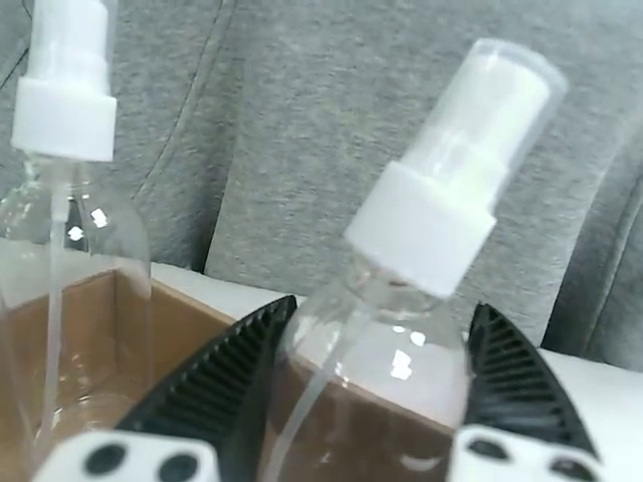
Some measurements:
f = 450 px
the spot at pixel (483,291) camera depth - 0.235 meters
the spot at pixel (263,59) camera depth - 0.210 meters
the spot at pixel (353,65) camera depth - 0.200 meters
